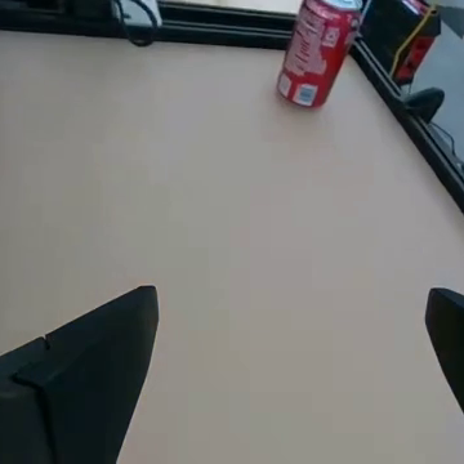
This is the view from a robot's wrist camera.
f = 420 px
Q: Is the gap between the fingertips and the red Coca-Cola can near (x=329, y=18) smaller than 800 millimeters?
[A] Yes [B] No
A: [A]
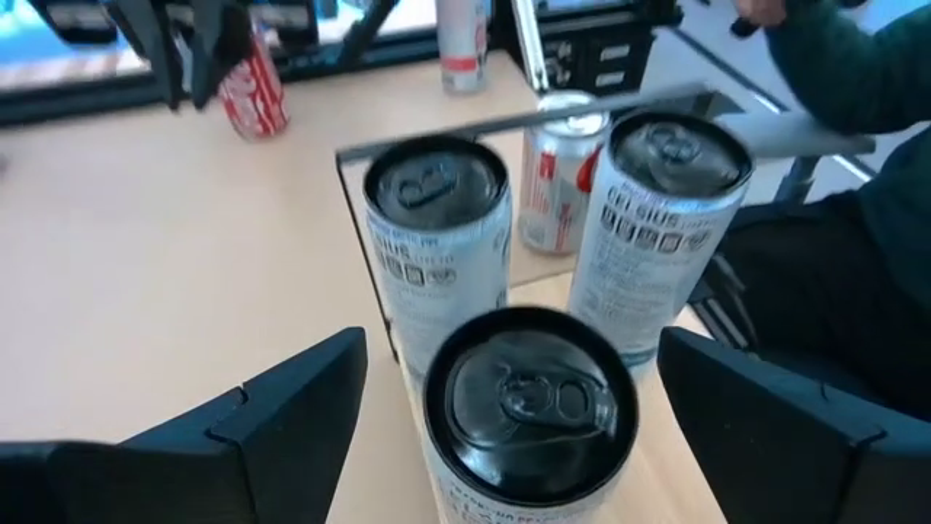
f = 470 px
Q: Is the gap between the fingertips and the canned beverage near (x=674, y=169) smaller than 200 millimeters?
[A] No [B] Yes
A: [B]
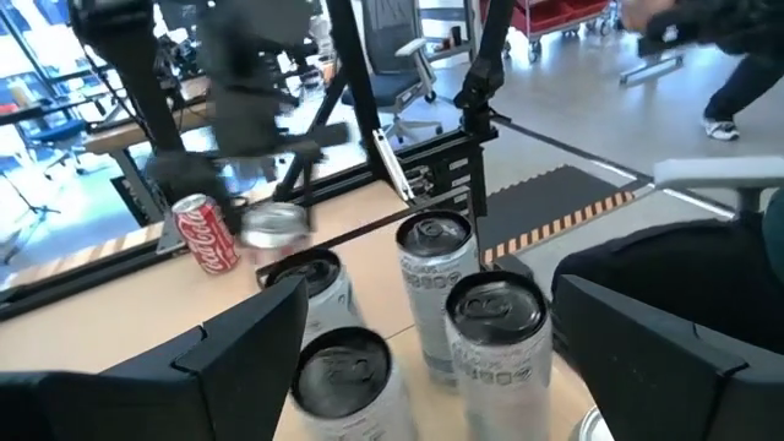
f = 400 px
Q: Is the gap between the fingertips and the silver canned beverage near (x=499, y=328) smaller than 160 millimeters?
[A] No [B] Yes
A: [B]
